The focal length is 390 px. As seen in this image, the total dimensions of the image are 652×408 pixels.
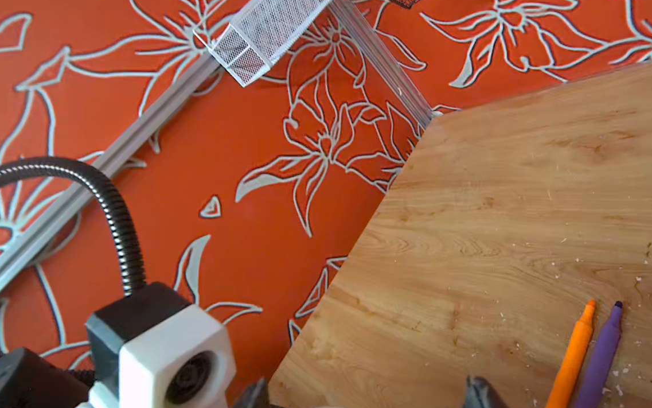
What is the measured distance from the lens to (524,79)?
2.264ft

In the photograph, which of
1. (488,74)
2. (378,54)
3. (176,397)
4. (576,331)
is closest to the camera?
(176,397)

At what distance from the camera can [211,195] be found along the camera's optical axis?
28.26 inches

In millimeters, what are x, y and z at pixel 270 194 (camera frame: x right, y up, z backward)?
(-103, 20, -770)

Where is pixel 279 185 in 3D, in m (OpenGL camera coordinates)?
(-0.088, 0.036, -0.777)

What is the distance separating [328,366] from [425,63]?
0.606 metres

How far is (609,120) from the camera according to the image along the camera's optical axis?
1.610ft

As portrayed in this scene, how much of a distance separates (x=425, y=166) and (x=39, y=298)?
0.670m

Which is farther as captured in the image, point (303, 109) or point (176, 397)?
point (303, 109)

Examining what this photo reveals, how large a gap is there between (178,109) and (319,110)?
10.98 inches

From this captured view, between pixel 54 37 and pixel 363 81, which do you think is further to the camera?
pixel 363 81

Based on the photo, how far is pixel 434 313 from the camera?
1.699 ft

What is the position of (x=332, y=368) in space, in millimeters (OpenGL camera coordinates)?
(13, -234, -609)

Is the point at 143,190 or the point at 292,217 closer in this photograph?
the point at 143,190

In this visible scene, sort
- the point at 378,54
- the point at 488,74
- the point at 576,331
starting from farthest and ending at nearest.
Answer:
the point at 378,54
the point at 488,74
the point at 576,331

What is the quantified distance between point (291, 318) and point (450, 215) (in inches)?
14.62

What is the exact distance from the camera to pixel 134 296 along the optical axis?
0.182 m

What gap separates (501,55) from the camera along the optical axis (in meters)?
0.687

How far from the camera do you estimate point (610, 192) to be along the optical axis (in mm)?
425

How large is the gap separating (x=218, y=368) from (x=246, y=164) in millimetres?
596

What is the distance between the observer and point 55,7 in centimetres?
60.9

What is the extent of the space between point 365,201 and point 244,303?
0.324m

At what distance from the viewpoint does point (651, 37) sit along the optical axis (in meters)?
0.502
